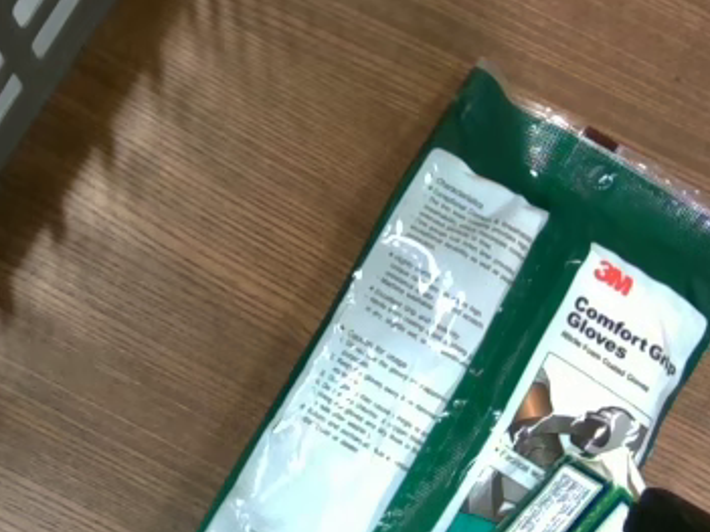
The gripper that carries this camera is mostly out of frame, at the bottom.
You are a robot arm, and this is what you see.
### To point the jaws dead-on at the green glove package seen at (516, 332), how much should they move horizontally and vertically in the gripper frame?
8.2 centimeters to the right and 4.5 centimeters down

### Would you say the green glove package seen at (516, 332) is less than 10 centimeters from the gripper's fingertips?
no

